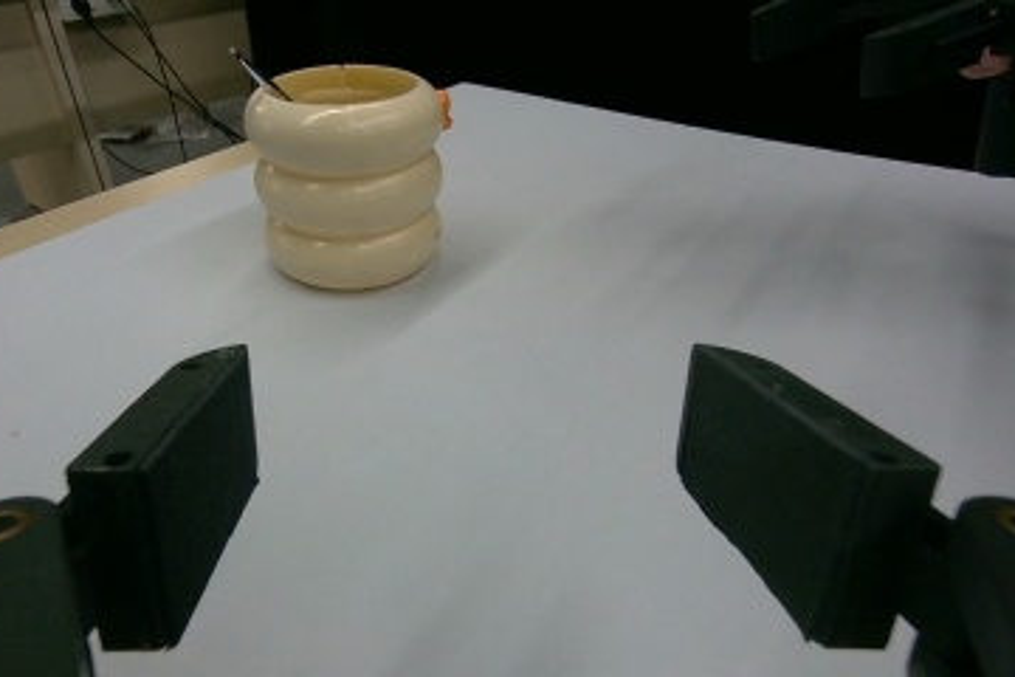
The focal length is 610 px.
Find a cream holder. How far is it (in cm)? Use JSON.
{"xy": [348, 173], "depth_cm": 29.4}
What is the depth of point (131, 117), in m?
1.44
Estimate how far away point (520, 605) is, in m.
0.20
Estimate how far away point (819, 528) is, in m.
0.07
